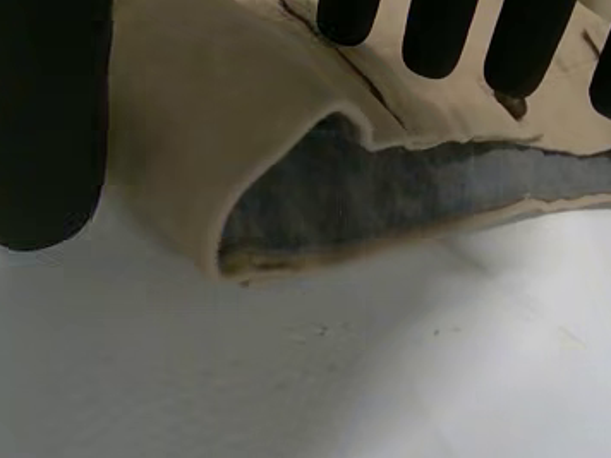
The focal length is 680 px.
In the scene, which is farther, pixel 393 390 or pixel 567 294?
pixel 567 294

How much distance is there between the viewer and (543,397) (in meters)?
0.168

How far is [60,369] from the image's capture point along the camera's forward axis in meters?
0.116

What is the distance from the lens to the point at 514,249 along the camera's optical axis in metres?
0.201

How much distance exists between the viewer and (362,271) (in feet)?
0.531

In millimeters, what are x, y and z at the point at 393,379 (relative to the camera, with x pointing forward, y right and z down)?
(147, 19, 33)

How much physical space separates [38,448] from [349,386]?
0.197ft

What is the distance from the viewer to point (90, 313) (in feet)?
0.406

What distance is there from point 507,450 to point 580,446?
0.088 ft

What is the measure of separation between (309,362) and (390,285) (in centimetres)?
3.4

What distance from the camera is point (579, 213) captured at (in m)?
0.238

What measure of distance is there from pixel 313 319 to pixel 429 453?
0.121ft

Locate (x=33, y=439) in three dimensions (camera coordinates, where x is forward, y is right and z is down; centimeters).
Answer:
(10.7, -4.1, 3.2)

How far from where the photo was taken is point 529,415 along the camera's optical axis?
0.533 feet

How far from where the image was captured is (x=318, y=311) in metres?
0.148

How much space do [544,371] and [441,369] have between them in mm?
36

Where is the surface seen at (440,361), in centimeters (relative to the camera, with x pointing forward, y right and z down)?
(15.8, 3.2, 3.1)

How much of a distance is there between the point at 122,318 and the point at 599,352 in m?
0.138

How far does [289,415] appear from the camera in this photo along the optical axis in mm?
130
